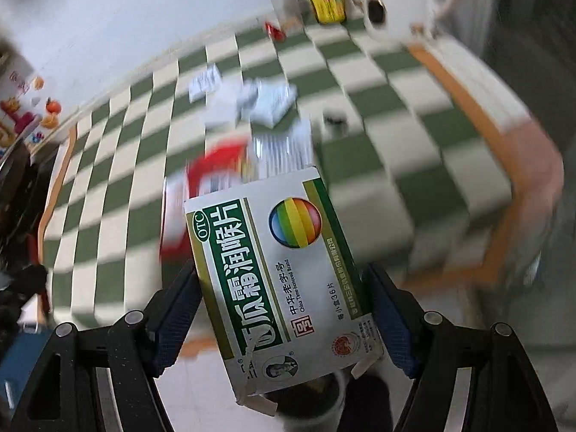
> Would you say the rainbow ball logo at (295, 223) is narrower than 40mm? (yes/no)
Yes
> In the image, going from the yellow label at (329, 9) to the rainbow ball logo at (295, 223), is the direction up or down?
Down
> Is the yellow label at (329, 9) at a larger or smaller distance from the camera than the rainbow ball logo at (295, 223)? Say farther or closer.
Farther
